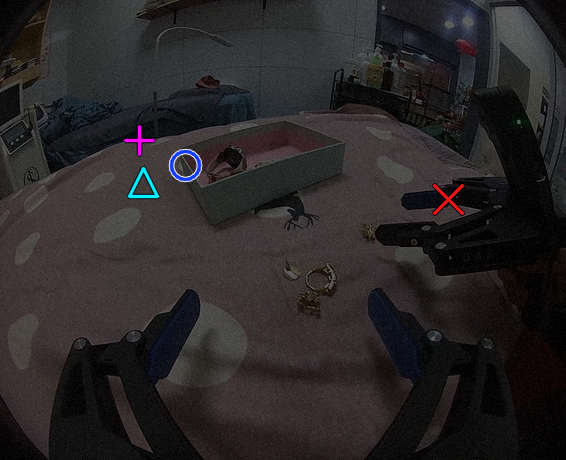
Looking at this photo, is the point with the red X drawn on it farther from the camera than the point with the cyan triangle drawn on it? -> No.
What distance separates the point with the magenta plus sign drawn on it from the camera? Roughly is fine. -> Its depth is about 0.45 metres.
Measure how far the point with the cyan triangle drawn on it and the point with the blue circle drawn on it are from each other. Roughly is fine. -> Roughly 0.10 metres in a straight line.
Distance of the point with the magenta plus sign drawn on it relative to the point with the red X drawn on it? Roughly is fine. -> Around 0.64 metres, point to point.
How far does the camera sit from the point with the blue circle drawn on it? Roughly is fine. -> About 0.25 metres.
